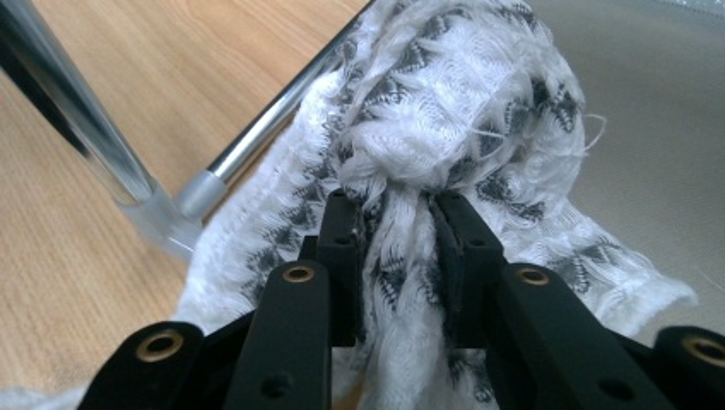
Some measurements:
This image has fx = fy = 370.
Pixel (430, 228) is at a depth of 0.088 m.
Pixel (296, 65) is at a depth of 0.164 m.
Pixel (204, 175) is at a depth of 0.126 m.
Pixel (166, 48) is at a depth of 0.166 m.
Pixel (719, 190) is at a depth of 0.138 m.
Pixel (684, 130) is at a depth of 0.154 m.
